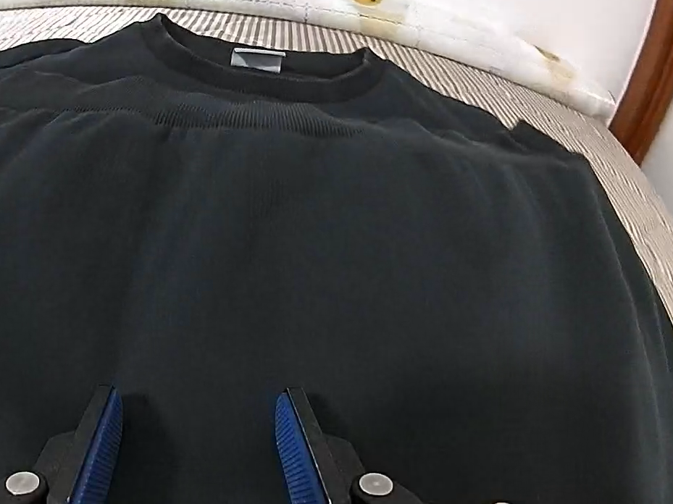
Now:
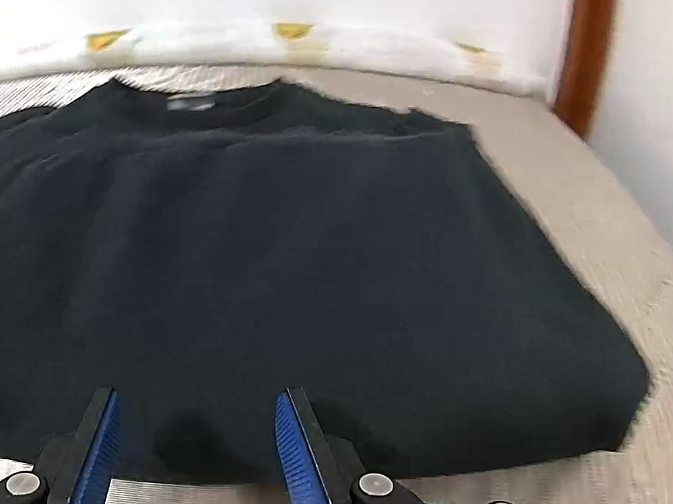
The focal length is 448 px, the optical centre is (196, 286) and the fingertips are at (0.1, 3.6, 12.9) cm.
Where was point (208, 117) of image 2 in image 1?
[286, 85]
